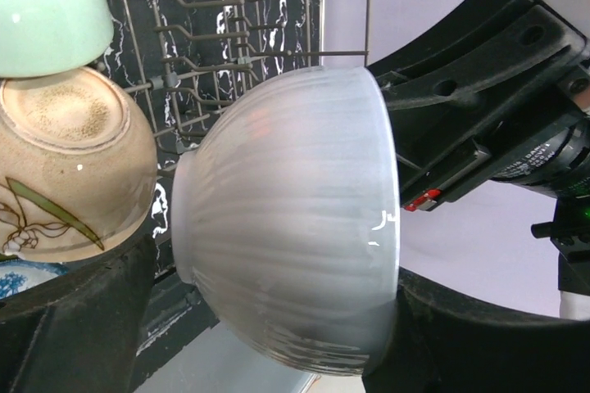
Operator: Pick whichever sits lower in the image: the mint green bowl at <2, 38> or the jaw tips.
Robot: the jaw tips
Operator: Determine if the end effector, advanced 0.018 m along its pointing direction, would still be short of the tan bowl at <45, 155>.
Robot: yes
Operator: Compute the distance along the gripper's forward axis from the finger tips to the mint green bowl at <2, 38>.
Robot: 0.063 m
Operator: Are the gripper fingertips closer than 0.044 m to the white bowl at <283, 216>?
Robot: no
